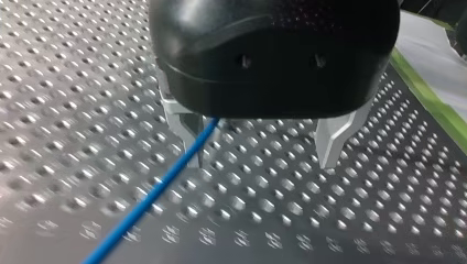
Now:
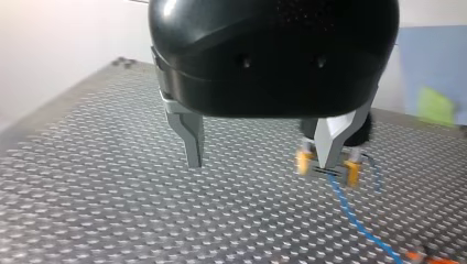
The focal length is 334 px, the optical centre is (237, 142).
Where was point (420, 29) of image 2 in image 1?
out of view
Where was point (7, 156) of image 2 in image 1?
out of view
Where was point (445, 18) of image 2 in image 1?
out of view
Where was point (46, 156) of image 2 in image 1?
out of view
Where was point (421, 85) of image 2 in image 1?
out of view
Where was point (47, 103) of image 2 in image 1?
out of view
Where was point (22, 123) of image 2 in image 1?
out of view
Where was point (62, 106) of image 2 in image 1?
out of view
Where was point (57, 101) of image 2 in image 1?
out of view
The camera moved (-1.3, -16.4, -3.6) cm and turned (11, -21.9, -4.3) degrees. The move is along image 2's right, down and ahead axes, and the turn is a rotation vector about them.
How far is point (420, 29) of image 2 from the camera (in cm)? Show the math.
Match in image 1: out of view, so can't triangulate
Estimated depth ≈ 67.4 cm
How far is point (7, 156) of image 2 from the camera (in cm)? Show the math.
Match in image 1: out of view, so can't triangulate
Estimated depth ≈ 47.3 cm
